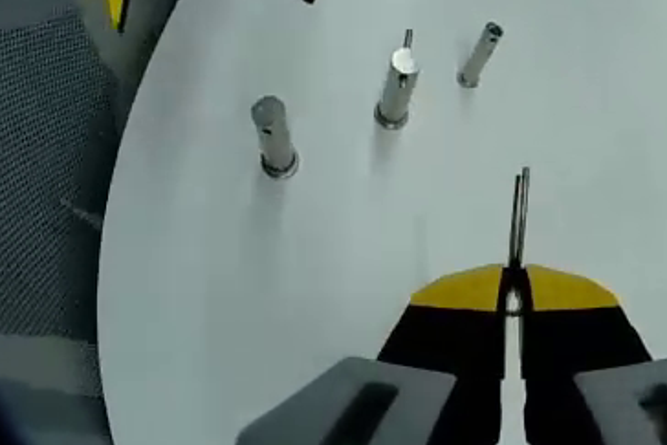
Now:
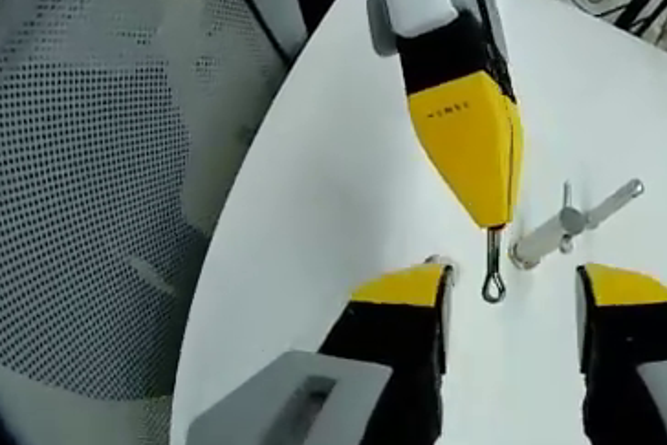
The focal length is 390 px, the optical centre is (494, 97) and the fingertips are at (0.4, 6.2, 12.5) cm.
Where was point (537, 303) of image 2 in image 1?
[407, 160]
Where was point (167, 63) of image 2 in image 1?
[81, 9]
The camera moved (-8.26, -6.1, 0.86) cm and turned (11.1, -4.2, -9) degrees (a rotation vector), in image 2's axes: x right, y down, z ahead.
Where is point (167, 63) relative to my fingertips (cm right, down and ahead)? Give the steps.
In image 1: (81, 9)
Lens distortion: too large to triangulate
Depth by eye ~ 18.0 cm
Right of the camera ~ -20.6 cm
Down from the camera ~ -2.2 cm
From the fingertips = (right, down, depth) - fingertips = (-20.6, -2.2, 18.0) - (0.4, 6.2, 12.5) = (-21.0, -8.4, 5.5) cm
Between the fingers? no
